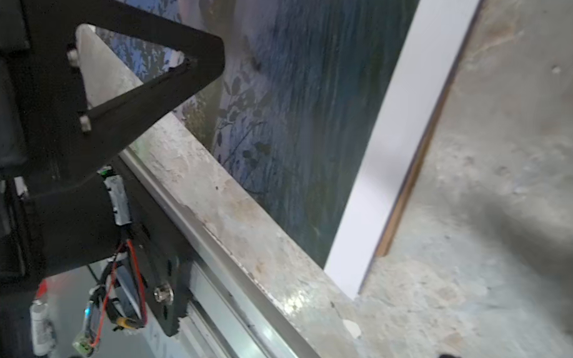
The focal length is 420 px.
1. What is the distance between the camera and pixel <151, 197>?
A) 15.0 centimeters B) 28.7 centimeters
B
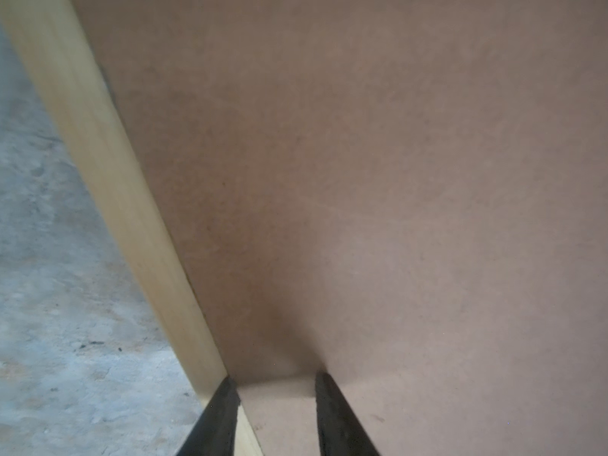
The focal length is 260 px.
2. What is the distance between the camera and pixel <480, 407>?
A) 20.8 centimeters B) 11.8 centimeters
B
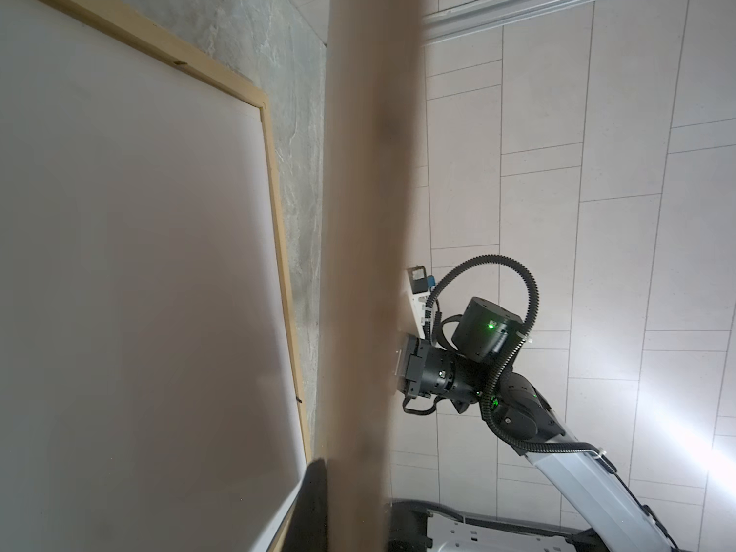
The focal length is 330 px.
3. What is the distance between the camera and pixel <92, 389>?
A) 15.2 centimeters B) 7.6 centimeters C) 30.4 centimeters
A
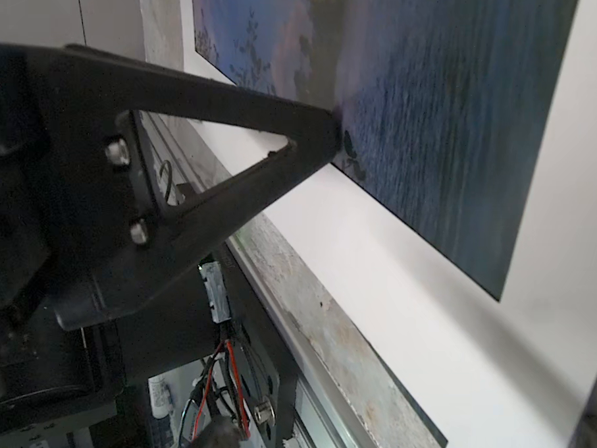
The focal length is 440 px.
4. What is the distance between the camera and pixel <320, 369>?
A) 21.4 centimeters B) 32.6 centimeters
A
